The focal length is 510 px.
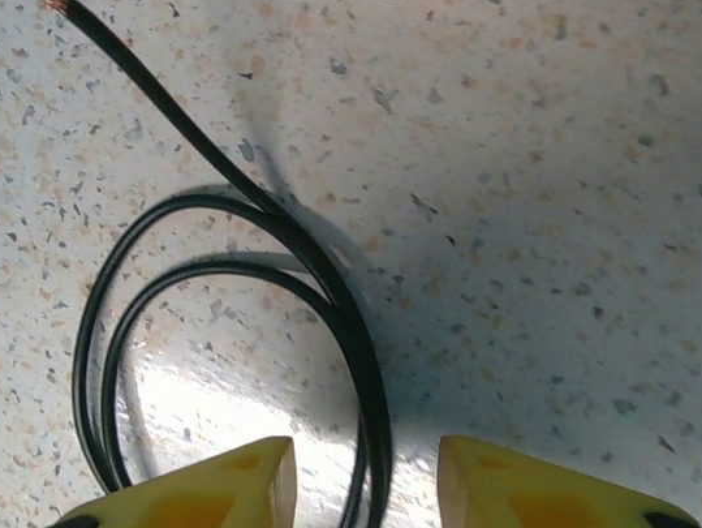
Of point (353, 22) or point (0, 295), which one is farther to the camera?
point (0, 295)

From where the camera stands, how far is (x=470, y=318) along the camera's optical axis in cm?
10.8

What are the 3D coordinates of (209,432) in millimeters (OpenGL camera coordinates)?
(-34, -40, -121)

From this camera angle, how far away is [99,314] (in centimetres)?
12.3

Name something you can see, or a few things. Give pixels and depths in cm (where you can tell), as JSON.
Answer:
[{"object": "black cable", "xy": [370, 386]}, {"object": "speckled table", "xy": [591, 150], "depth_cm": 10.1}]

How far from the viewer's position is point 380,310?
0.111 metres

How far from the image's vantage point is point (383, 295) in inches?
4.37

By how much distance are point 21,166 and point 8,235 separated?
0.056 ft

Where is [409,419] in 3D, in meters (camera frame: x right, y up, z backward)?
(0.013, -0.035, -0.113)

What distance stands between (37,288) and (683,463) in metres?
0.152

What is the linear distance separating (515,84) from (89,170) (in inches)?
3.79

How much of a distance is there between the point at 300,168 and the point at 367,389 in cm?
5.0

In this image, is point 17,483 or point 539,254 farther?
point 17,483

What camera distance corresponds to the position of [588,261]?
0.103 metres

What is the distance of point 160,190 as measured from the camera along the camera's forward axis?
11.7 centimetres

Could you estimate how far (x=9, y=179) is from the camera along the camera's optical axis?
0.402 feet

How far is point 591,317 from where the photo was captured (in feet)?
0.342
